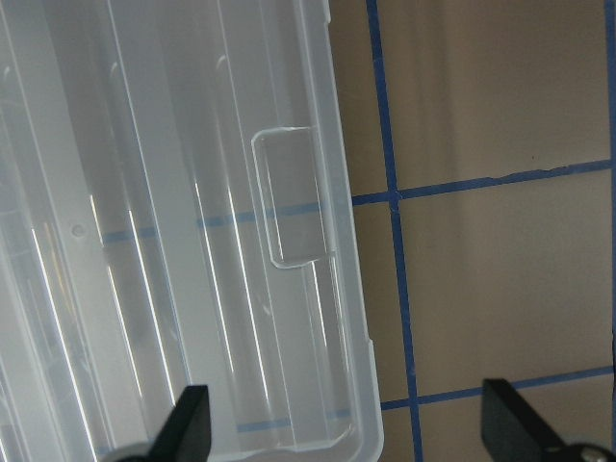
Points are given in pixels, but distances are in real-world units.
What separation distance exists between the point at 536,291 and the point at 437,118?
221 millimetres

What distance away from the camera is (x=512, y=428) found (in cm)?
12.4

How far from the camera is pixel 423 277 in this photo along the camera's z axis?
485 millimetres

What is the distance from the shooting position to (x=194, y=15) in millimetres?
379

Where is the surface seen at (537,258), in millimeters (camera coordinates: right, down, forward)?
(247, 30, 487)

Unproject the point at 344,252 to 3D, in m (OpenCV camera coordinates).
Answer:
(0.021, 0.014, 0.280)

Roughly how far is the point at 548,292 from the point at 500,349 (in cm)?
8.3

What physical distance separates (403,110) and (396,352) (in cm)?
26.3

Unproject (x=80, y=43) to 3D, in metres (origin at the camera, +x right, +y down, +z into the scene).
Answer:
(-0.195, -0.159, 0.379)

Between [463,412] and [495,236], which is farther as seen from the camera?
[463,412]

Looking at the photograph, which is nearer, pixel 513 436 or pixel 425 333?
pixel 513 436

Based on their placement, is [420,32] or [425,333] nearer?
[420,32]

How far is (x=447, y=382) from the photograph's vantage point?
0.51 metres

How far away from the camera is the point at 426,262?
48.2 centimetres

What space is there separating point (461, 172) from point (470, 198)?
1.15 inches

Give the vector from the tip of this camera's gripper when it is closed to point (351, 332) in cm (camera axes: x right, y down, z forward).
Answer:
(1.5, 0.7, 12.6)

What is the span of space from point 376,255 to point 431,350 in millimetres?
128

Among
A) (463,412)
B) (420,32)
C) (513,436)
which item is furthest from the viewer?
(463,412)

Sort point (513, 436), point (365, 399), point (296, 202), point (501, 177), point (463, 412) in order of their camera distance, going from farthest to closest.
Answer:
point (463, 412) → point (501, 177) → point (296, 202) → point (365, 399) → point (513, 436)

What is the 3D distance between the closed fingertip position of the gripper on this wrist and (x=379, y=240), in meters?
0.33

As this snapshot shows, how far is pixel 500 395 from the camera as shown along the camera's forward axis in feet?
0.44

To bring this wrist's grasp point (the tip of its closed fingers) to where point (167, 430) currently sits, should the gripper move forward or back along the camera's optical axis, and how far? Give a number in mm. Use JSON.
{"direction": "back", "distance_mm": 44}

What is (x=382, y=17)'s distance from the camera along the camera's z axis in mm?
432

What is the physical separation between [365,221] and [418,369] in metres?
0.18

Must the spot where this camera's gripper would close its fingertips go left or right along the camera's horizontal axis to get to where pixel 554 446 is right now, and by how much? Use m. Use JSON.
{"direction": "right", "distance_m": 0.048}

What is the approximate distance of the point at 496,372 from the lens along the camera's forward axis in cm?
51.1

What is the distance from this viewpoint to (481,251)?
18.98 inches
